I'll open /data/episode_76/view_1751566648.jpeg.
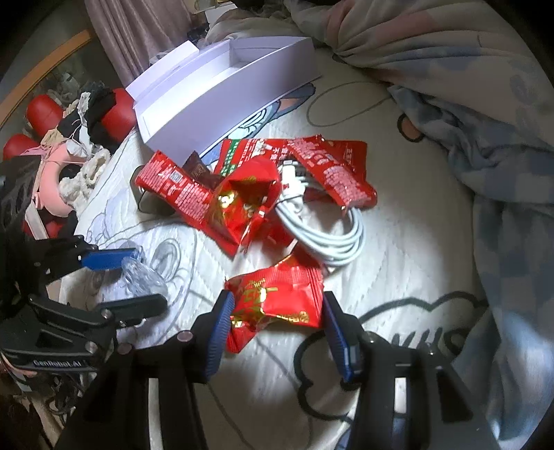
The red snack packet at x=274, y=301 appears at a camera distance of 10.2 centimetres.
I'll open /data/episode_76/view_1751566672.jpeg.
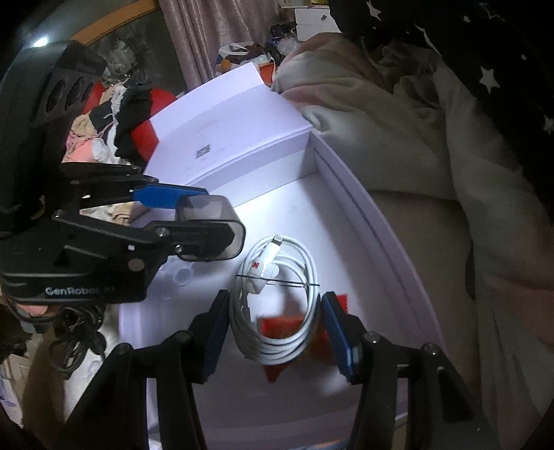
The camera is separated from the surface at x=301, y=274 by 13.0 centimetres.
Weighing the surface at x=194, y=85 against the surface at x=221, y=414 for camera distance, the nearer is the surface at x=221, y=414.
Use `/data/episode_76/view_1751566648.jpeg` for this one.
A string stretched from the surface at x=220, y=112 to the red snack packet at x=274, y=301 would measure 18.8 centimetres.
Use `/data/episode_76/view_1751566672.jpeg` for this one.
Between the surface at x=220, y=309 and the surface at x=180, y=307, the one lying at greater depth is the surface at x=180, y=307.
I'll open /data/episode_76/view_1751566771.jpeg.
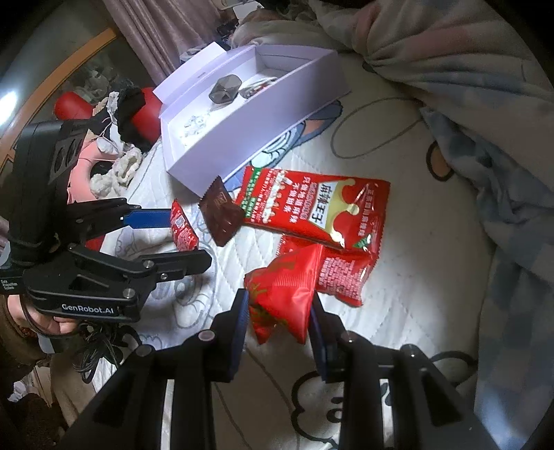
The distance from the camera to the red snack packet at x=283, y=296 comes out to 10.1 centimetres.
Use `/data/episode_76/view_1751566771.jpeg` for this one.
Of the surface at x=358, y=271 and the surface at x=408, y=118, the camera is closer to the surface at x=358, y=271.
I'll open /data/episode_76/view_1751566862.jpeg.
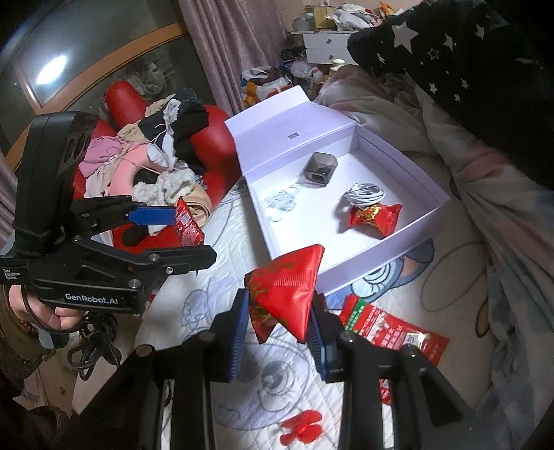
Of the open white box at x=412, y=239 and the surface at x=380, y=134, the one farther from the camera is the surface at x=380, y=134.
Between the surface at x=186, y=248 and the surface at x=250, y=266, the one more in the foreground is the surface at x=186, y=248.
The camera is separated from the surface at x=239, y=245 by 33.0 centimetres.
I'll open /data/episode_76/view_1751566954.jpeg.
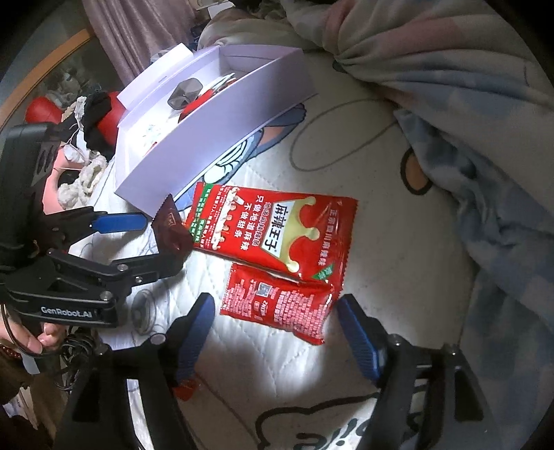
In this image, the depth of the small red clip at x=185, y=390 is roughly 11.8 centimetres.
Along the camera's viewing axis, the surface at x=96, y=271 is 8.5 centimetres out.
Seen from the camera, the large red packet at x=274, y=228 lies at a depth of 14.0 centimetres.
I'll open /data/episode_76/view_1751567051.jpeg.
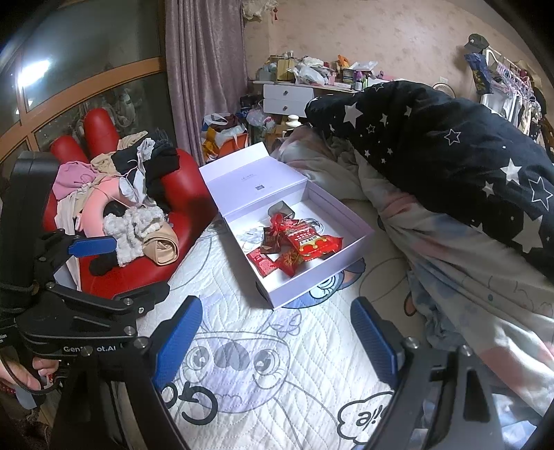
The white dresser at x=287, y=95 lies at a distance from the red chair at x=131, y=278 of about 155.9 centimetres.
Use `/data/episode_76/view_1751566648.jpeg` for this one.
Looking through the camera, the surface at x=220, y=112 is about 18.4 centimetres away.
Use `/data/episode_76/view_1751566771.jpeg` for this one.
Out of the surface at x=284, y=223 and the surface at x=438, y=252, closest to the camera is the surface at x=438, y=252.
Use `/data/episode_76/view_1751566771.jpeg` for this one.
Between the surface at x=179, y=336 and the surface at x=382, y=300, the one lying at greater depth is the surface at x=179, y=336.
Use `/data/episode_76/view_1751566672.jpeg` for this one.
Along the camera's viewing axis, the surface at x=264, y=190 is 22.3 centimetres out.
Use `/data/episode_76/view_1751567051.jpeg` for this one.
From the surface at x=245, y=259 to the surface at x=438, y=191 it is 37.2 centimetres.
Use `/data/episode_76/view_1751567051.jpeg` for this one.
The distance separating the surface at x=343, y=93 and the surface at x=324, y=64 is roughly 39.2 centimetres.
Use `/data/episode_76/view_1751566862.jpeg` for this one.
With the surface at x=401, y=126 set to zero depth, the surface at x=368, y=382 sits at -23.4 centimetres.
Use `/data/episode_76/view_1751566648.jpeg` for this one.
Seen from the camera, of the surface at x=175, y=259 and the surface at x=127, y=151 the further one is the surface at x=127, y=151.
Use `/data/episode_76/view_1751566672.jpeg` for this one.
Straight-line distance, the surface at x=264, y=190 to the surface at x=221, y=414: 22.3 centimetres.
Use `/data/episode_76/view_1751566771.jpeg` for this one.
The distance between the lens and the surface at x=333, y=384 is 11.4 centimetres.
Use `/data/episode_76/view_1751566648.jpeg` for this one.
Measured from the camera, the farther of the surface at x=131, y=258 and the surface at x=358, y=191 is the surface at x=131, y=258.
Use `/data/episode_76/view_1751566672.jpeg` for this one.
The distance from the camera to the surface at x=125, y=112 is 41.7 centimetres.
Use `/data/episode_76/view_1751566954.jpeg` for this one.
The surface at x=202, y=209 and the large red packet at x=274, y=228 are 6.6 centimetres apart.
